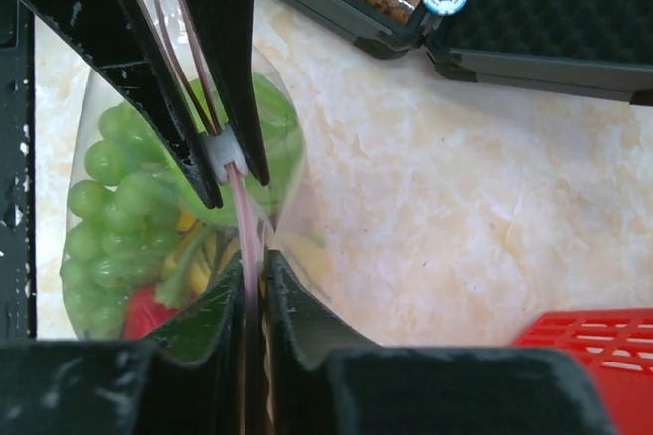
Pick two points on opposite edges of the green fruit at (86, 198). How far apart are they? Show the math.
True span ≈ 1.9 cm
Edge pixels: (79, 216), (95, 181)
Apparent span = √((95 − 79)² + (216 − 181)²) = 38 px
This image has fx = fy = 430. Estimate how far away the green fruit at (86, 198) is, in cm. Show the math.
Depth = focal length × true span / apparent span = 430 × 1.9 / 38 = 21.5 cm
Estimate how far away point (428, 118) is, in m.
0.444
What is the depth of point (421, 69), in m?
0.451
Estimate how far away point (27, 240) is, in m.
0.377
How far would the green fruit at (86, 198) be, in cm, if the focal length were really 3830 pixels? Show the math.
Depth = focal length × true span / apparent span = 3830 × 1.9 / 38 = 191.5 cm
